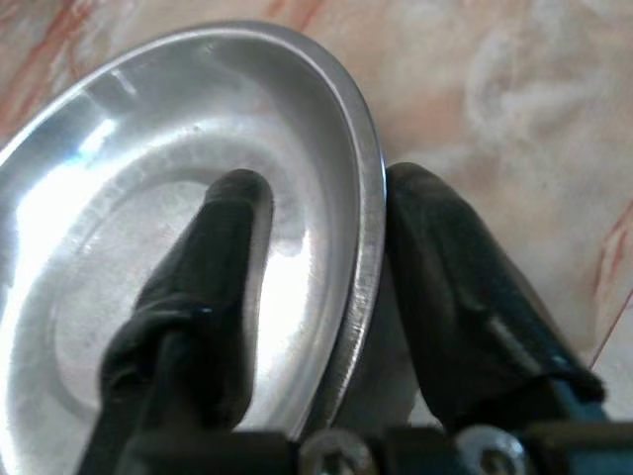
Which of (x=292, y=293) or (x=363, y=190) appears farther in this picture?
(x=292, y=293)

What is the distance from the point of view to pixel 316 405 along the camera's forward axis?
0.070 meters

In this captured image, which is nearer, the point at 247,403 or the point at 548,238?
the point at 247,403

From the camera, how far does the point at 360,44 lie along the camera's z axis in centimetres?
16.4

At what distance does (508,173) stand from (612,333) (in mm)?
50

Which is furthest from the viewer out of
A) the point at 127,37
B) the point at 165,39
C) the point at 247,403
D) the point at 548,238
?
the point at 127,37

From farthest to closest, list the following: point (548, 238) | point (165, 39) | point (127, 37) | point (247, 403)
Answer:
point (127, 37) > point (165, 39) > point (548, 238) > point (247, 403)

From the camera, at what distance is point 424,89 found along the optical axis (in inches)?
5.60

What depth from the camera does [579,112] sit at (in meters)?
0.118

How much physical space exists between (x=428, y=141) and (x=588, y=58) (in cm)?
5.3

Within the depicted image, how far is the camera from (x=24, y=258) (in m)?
0.178

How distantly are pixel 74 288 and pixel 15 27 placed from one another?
0.341m

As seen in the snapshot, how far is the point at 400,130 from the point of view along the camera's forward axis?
139mm

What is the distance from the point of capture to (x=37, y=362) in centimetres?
15.3

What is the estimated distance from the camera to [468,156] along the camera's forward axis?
12.6 centimetres

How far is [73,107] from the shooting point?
0.179m

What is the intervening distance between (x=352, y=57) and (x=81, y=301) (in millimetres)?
147

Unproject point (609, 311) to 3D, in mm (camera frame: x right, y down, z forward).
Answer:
(70, 19, 95)

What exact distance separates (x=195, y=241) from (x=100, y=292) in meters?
0.114

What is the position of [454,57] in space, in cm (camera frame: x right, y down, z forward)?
(4.9, -6.2, 14.2)

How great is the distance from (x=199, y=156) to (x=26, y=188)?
0.086m

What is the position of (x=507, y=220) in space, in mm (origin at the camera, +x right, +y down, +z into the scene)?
(54, -3, 112)

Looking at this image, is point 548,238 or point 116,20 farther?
point 116,20
